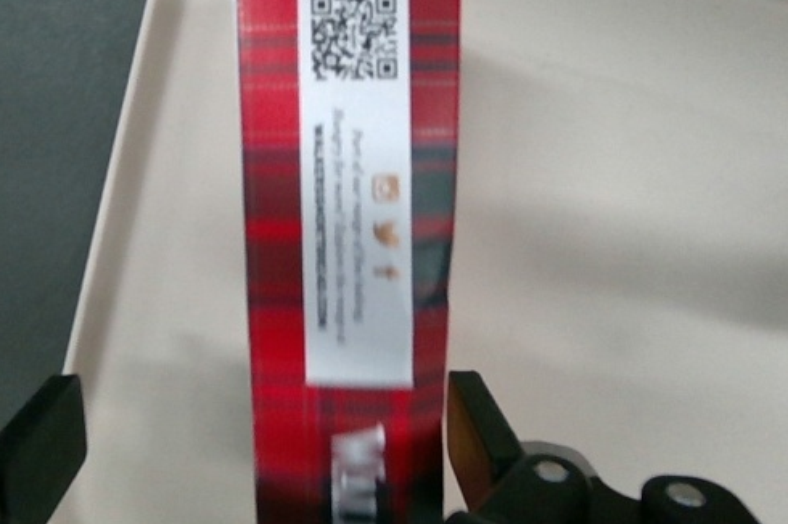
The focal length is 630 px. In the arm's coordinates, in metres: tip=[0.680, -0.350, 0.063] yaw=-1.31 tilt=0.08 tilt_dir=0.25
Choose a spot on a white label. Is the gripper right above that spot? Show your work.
White label: at (354, 177)
Going straight down, the gripper lands at: (260, 376)
Error right in the image: about 0.021 m
Error up in the image: about 0.056 m
Image right, in the arm's axes = (cos(yaw), sin(yaw)) = (cos(-1.31), sin(-1.31)) = (0.258, -0.966)
Image up, in the arm's axes = (-sin(yaw), cos(yaw)) = (0.966, 0.258)
Move = error right * image right + error up * image up = 0.021 * (0.258, -0.966) + 0.056 * (0.966, 0.258) = (0.060, -0.006) m
New position = tip + move = (0.680, -0.350) + (0.060, -0.006) = (0.740, -0.356) m
Length of the move = sqrt(0.060^2 + (-0.006)^2) = 0.060 m
Lined up (within 0.02 m)? 0.060 >= 0.02, so no
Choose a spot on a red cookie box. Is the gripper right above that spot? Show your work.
Red cookie box: at (346, 219)
Going straight down, the gripper lands at: (260, 376)
Error right in the image: about 0.019 m
Error up in the image: about 0.049 m
Image right, in the arm's axes = (cos(yaw), sin(yaw)) = (cos(-1.31), sin(-1.31)) = (0.258, -0.966)
Image up, in the arm's axes = (-sin(yaw), cos(yaw)) = (0.966, 0.258)
Move = error right * image right + error up * image up = 0.019 * (0.258, -0.966) + 0.049 * (0.966, 0.258) = (0.052, -0.006) m
New position = tip + move = (0.680, -0.350) + (0.052, -0.006) = (0.732, -0.356) m
Length of the move = sqrt(0.052^2 + (-0.006)^2) = 0.052 m
Lined up (within 0.02 m)? 0.052 >= 0.02, so no
